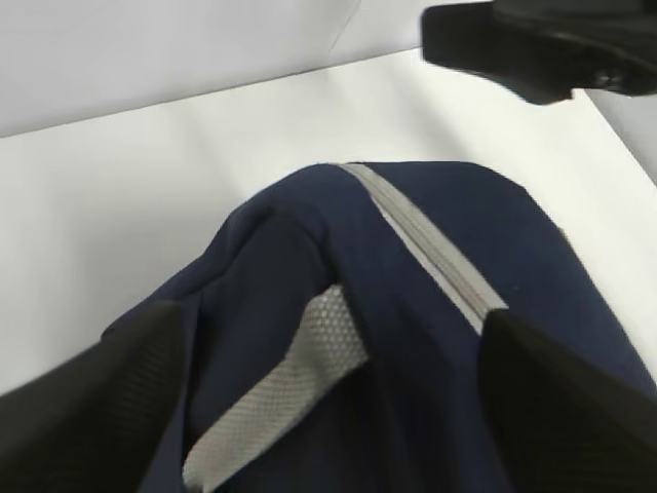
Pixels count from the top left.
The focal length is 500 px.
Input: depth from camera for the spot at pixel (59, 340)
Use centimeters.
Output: I'd say 29.4 centimeters.
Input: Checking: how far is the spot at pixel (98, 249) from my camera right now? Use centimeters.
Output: Maybe 32.7 centimeters.
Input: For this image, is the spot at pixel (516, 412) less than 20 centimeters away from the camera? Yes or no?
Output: yes
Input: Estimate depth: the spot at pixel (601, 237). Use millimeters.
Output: 569 millimeters or so.
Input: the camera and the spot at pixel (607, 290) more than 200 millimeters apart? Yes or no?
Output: yes
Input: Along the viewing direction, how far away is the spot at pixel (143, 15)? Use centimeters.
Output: Around 32.5 centimeters.
